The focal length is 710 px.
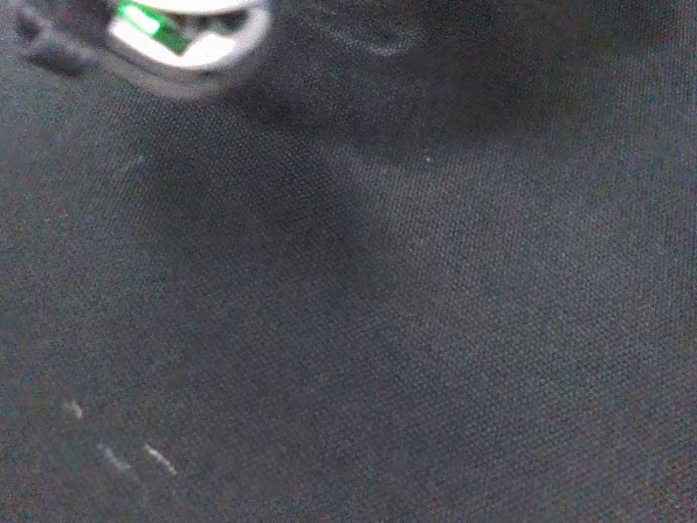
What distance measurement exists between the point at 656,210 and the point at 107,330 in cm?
9.3

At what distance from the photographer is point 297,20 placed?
0.140 meters

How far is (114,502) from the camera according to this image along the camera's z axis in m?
0.103

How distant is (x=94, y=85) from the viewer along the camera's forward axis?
133 mm

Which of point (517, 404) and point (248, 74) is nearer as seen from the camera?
point (517, 404)

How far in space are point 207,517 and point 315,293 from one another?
37 mm

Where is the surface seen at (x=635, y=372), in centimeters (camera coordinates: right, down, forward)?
(4.4, 1.7, 11.1)

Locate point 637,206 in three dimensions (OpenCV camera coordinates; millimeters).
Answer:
(50, -9, 123)

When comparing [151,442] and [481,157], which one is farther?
[481,157]

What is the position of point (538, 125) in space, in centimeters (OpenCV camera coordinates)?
(3.4, -2.5, 13.0)

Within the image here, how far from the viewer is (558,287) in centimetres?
11.7

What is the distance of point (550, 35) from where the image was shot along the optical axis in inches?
5.44

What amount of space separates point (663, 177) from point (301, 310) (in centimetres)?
6.7

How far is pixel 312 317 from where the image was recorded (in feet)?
0.376

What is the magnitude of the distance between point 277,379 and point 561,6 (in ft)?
0.302

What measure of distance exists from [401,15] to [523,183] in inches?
1.69

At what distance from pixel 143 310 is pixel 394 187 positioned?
47 mm

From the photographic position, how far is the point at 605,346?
0.112 meters

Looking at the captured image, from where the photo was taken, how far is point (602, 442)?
106 millimetres

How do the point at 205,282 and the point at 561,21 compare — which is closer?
the point at 205,282

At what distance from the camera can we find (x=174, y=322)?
0.114 metres
